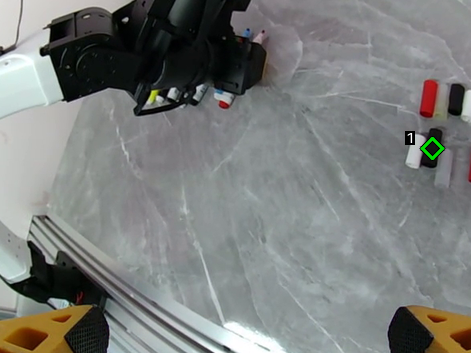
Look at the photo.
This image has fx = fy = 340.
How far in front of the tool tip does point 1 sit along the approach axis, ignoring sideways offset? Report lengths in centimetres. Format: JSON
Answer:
{"value_cm": 20.7}
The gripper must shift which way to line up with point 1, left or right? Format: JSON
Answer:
{"value": "right"}
